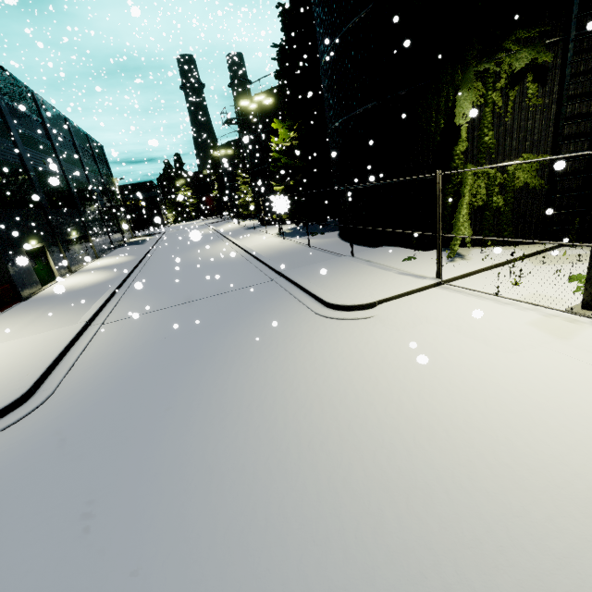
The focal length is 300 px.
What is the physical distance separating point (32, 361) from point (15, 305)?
36.5 feet

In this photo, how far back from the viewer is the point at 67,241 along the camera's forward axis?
994 inches

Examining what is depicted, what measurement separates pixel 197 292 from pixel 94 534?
981 cm

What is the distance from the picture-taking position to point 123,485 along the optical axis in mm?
4074

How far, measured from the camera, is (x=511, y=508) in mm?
3035

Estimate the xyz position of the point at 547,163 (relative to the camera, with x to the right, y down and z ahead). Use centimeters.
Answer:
(801, -423, 944)

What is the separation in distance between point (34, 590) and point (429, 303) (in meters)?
8.14

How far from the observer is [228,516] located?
344cm

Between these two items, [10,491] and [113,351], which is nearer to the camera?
[10,491]

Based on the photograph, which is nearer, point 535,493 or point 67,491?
point 535,493

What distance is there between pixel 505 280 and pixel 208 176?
8189 cm

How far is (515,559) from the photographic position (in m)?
2.65

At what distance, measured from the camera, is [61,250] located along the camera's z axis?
2300 centimetres

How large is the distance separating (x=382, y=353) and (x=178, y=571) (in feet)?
14.9

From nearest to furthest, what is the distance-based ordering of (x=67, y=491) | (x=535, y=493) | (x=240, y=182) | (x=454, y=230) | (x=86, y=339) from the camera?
1. (x=535, y=493)
2. (x=67, y=491)
3. (x=86, y=339)
4. (x=454, y=230)
5. (x=240, y=182)

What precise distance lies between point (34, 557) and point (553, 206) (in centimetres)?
1442

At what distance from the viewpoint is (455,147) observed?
1034 centimetres

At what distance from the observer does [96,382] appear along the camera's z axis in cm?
687

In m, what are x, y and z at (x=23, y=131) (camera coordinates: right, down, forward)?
(-20.72, -12.49, 22.52)

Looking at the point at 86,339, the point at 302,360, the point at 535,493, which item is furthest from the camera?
the point at 86,339

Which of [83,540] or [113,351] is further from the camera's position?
[113,351]

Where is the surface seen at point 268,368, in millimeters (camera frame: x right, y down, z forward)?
(-574, 1527, 6227)

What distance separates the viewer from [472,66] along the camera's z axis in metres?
9.34
